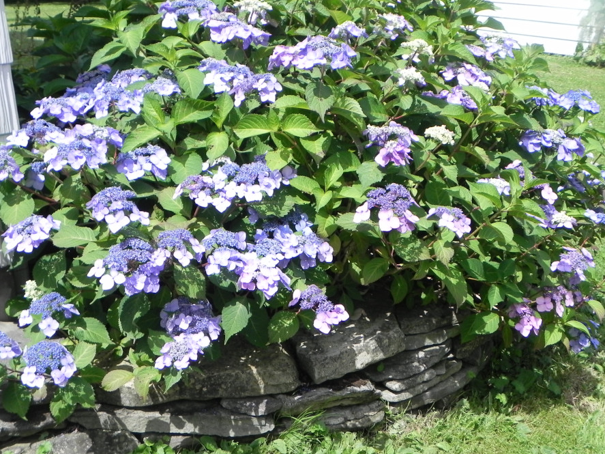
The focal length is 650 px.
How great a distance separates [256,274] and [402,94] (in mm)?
972

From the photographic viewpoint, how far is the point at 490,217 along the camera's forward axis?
2546 mm

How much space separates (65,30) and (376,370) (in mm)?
2059

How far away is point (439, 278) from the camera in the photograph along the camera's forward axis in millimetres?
2528

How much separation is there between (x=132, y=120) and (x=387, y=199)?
995 millimetres

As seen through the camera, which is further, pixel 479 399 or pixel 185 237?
pixel 479 399

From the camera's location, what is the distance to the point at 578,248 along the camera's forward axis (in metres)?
2.91

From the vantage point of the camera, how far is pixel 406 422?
104 inches

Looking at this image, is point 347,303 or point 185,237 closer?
point 185,237

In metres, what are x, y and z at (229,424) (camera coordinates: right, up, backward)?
(-0.26, -0.71, -2.37)

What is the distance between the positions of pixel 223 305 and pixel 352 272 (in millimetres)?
517

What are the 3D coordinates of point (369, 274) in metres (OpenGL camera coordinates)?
(0.25, -0.18, -2.43)

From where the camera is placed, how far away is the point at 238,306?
2.17 metres

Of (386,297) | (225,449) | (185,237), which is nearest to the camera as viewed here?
(185,237)

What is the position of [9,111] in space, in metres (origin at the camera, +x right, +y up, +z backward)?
(-1.11, 0.44, -2.49)

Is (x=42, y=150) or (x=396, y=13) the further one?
(x=396, y=13)

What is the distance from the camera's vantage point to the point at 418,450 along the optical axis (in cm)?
255

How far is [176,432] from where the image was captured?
2335 mm

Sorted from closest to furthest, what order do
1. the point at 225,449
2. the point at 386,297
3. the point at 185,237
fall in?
the point at 185,237 → the point at 225,449 → the point at 386,297

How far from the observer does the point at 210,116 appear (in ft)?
7.78

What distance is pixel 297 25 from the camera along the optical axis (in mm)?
2855

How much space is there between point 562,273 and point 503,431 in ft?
2.34

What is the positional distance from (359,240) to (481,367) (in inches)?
37.5
